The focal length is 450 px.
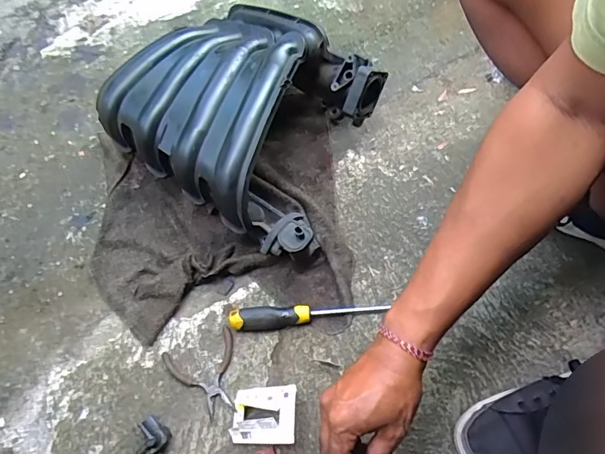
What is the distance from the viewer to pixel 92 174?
0.788 meters

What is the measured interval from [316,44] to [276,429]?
0.569 meters

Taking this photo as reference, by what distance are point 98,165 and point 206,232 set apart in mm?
250

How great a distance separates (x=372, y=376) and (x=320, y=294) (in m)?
0.268

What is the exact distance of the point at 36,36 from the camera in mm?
938

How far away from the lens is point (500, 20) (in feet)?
1.445

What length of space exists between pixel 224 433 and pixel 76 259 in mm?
358

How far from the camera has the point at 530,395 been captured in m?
0.502

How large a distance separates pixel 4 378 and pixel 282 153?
535 millimetres

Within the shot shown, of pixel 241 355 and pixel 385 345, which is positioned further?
pixel 241 355

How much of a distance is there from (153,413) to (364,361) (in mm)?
344

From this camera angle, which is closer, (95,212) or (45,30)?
(95,212)

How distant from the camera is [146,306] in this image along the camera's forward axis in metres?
0.661

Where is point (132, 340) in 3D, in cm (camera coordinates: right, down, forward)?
(-24.6, 16.4, 65.1)

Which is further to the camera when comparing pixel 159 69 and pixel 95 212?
pixel 95 212

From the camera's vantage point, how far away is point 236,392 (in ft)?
1.945

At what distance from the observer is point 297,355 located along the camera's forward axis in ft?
2.041

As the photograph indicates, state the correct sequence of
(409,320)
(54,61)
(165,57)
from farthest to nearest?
(54,61) > (165,57) > (409,320)

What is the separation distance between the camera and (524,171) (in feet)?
1.149

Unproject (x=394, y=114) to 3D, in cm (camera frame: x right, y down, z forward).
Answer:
(16.4, -20.2, 81.5)

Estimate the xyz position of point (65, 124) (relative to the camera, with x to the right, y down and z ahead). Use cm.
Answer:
(-43.9, -19.0, 83.8)

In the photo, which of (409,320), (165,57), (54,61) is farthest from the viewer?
(54,61)

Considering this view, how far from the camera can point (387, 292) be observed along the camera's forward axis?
644 millimetres
